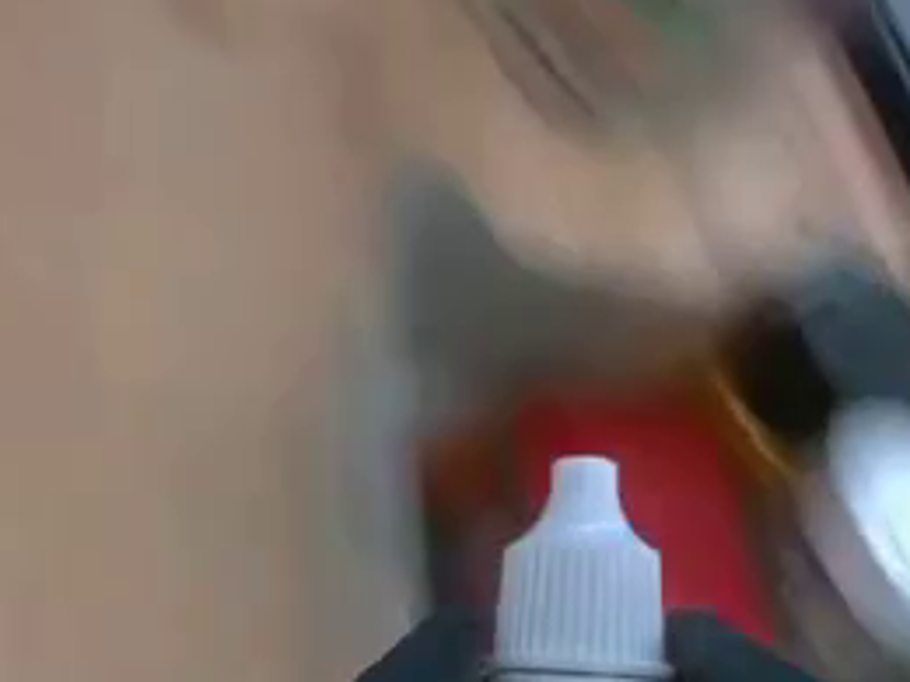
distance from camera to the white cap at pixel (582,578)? That's 9.8 centimeters.
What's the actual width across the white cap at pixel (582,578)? Probably around 1.4 centimeters.
